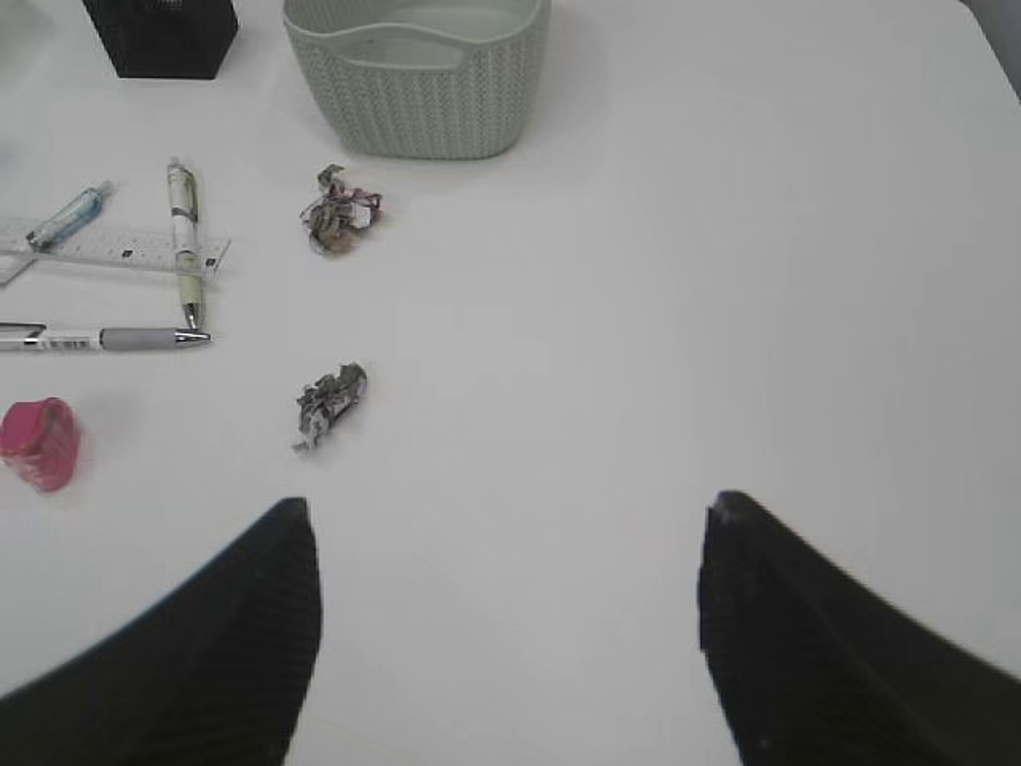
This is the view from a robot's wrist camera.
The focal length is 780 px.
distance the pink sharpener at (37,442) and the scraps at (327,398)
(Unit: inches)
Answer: Best guess: 5.1 inches.
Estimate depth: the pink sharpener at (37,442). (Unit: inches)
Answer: Roughly 14.2 inches.
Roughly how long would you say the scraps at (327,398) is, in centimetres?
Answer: 4.6 centimetres or so.
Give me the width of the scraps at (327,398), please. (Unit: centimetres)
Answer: Maybe 2.4 centimetres.
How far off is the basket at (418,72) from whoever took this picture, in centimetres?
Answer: 44.6 centimetres, roughly.
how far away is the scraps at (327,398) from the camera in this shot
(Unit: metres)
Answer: Its depth is about 0.388 metres.
